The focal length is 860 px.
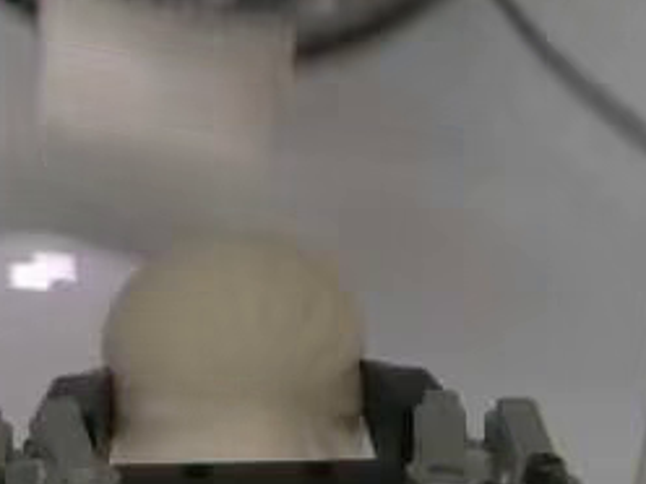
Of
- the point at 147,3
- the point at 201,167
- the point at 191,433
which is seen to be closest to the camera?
the point at 191,433

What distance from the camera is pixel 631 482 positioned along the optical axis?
1.757 feet

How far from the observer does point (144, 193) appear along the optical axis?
0.475 metres

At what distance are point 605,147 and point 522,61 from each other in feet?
0.239

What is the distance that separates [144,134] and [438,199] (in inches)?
10.30

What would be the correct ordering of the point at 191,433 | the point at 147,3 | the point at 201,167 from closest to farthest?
1. the point at 191,433
2. the point at 147,3
3. the point at 201,167

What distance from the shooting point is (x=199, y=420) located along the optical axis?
0.733 feet

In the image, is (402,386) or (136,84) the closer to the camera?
(402,386)

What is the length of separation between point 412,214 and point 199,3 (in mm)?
218

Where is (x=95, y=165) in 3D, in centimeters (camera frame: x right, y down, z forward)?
(-12.8, -4.3, 46.9)

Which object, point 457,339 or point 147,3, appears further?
point 457,339

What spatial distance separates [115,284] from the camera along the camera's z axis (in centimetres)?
44.5

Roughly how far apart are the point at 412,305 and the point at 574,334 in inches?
3.95

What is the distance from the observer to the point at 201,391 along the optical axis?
8.90 inches

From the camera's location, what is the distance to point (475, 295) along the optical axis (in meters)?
0.517

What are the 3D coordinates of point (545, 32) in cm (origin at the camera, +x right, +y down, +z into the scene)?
(13.4, -12.8, 53.8)

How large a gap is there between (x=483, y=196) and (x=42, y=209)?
256 mm

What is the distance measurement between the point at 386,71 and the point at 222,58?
0.809ft

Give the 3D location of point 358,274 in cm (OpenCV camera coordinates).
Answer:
(1.8, 1.8, 50.2)

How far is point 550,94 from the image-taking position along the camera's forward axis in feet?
1.759

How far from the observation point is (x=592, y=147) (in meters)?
0.540

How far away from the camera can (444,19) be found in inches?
20.64
